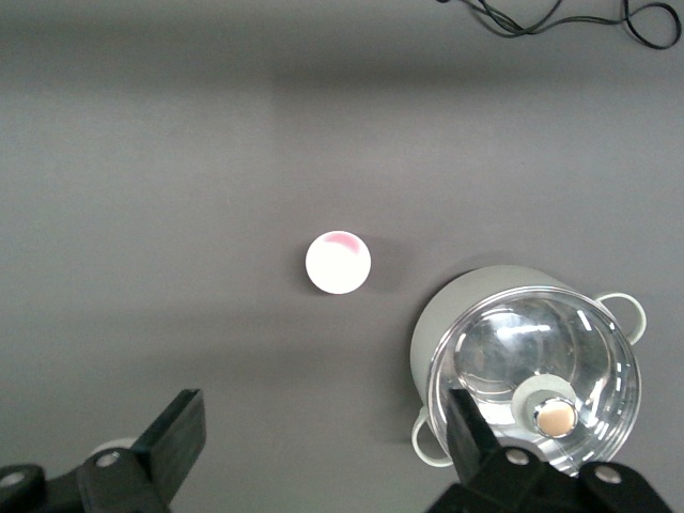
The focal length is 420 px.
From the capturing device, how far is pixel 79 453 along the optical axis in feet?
2.052

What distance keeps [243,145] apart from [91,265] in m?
0.276

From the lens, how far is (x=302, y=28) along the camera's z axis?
53.2 centimetres

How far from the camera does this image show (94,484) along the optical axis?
98 millimetres

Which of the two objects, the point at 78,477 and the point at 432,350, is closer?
the point at 78,477

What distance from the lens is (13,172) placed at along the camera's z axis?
0.561 metres

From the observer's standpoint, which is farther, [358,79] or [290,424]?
[290,424]

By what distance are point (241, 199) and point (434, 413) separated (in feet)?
1.210

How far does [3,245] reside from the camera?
577mm

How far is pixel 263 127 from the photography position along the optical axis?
55.1cm

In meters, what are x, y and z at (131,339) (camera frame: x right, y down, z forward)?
(-0.309, 0.118, 0.597)

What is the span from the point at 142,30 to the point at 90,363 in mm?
471

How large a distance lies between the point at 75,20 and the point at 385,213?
475 millimetres

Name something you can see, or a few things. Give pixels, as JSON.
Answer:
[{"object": "pot", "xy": [530, 375]}]

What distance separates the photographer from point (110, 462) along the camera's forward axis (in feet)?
0.348

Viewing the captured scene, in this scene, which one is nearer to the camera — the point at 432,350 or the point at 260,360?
the point at 432,350

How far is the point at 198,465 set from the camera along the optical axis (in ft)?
2.060

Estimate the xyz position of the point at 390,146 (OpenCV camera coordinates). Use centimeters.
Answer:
(6.1, -14.9, 55.4)
